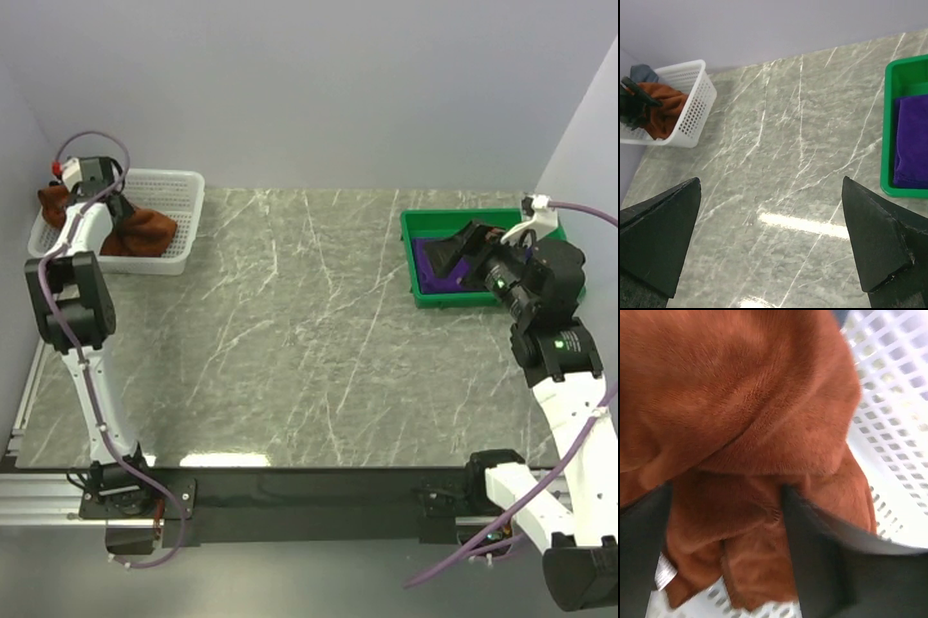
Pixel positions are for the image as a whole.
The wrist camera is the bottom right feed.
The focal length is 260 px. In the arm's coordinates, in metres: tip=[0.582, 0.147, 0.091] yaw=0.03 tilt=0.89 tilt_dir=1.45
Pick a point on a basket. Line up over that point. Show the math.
Basket: pixel (904, 431)
Where the gripper would land: (726, 490)
Error right in the image ≈ 0.127 m
Error up in the image ≈ 0.038 m
Image right, in the arm's axes = (cos(yaw), sin(yaw)) = (cos(0.03), sin(0.03)) = (1.000, 0.030)
Image up, in the arm's axes = (-sin(yaw), cos(yaw)) = (-0.030, 1.000)
Move = error right * image right + error up * image up = 0.127 * (1.000, 0.030) + 0.038 * (-0.030, 1.000) = (0.126, 0.042) m
New position = tip + move = (0.582, 0.147) + (0.126, 0.042) = (0.708, 0.189) m
Distance to move = sqrt(0.126^2 + 0.042^2) = 0.133 m
Lined up already (within 0.02 m)? 0.133 >= 0.02, so no
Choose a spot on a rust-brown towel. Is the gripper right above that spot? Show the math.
Rust-brown towel: pixel (724, 417)
Where the gripper would land: (726, 490)
Error right in the image ≈ -0.006 m
Error up in the image ≈ 0.035 m
Image right, in the arm's axes = (cos(yaw), sin(yaw)) = (cos(0.03), sin(0.03)) = (1.000, 0.030)
Image up, in the arm's axes = (-sin(yaw), cos(yaw)) = (-0.030, 1.000)
Move = error right * image right + error up * image up = -0.006 * (1.000, 0.030) + 0.035 * (-0.030, 1.000) = (-0.007, 0.035) m
New position = tip + move = (0.582, 0.147) + (-0.007, 0.035) = (0.575, 0.182) m
Distance to move = sqrt((-0.007)^2 + 0.035^2) = 0.036 m
Lined up (within 0.02 m)? 0.036 >= 0.02, so no
